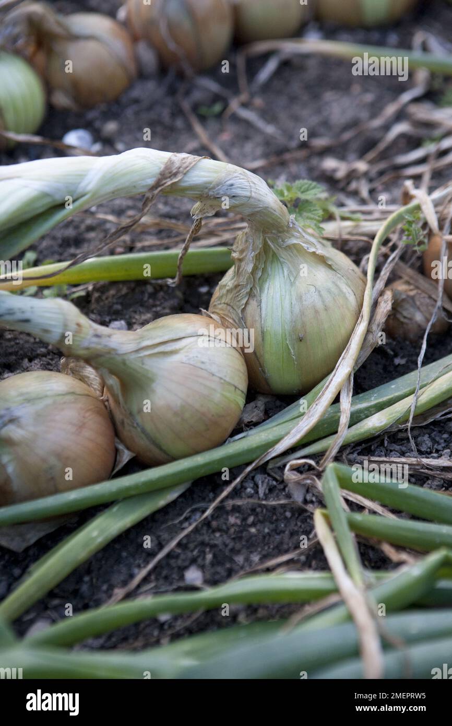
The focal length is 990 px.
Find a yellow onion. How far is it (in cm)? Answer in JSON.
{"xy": [288, 306], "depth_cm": 53.4}
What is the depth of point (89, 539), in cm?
49.1
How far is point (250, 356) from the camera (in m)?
0.549
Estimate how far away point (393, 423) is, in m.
0.546
